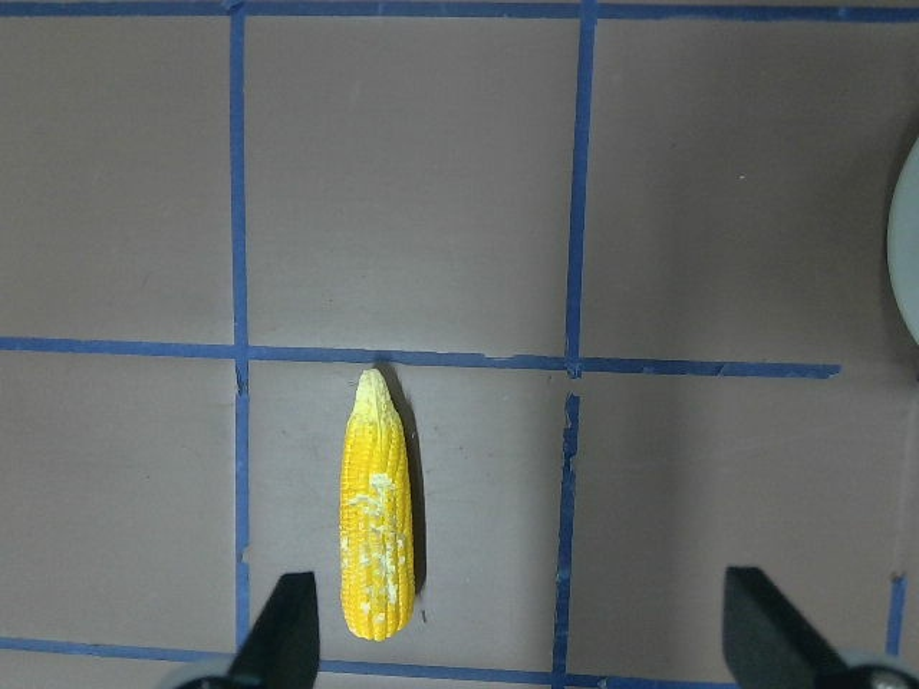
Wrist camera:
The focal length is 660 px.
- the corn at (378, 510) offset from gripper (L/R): left 7.1 cm
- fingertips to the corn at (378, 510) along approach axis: 28.8 cm
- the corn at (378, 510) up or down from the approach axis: down
